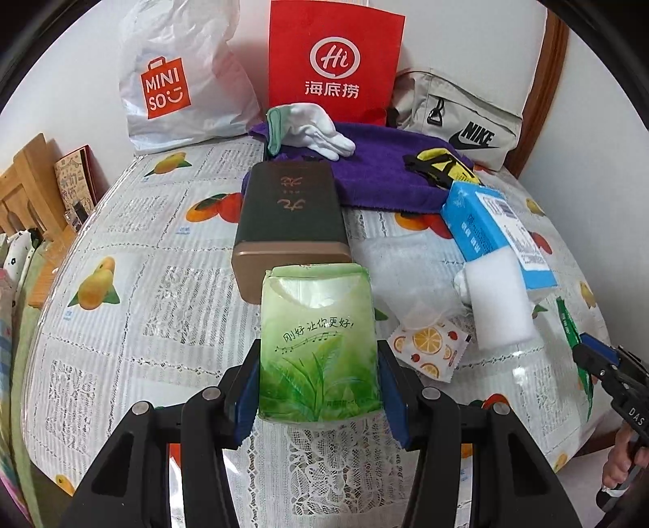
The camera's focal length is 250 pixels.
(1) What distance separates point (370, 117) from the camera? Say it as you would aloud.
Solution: Three hundred ninety-five millimetres.
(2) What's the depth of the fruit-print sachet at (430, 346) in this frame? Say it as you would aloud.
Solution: One hundred eighty-four millimetres.
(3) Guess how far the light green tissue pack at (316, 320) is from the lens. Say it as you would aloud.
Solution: One hundred seven millimetres.
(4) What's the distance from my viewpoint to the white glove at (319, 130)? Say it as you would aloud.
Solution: Three hundred seventeen millimetres.
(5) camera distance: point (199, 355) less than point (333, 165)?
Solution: Yes.
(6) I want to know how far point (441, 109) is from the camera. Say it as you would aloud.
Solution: Three hundred sixty-eight millimetres.
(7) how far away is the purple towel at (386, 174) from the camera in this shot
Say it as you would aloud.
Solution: Three hundred thirty-three millimetres.
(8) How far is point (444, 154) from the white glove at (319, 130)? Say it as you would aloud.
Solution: Two hundred thirteen millimetres.
